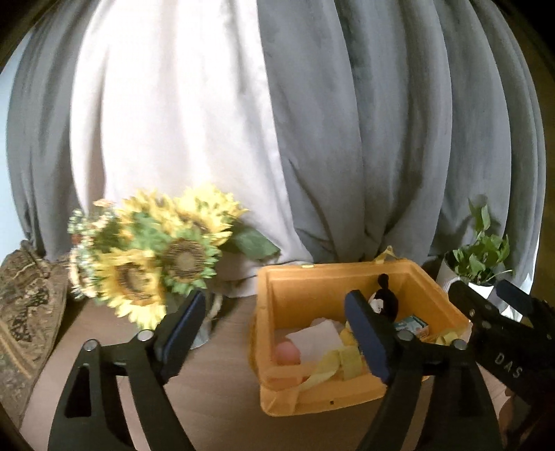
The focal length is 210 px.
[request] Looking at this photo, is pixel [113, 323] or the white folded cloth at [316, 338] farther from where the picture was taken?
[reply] pixel [113, 323]
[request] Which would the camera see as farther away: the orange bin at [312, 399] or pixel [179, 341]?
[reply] the orange bin at [312, 399]
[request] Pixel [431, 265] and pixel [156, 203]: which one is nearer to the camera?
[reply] pixel [156, 203]
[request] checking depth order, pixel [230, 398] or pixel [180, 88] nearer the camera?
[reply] pixel [230, 398]
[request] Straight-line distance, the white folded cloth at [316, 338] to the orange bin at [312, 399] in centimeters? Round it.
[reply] about 9 cm
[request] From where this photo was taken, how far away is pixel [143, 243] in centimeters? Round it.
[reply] about 19 cm
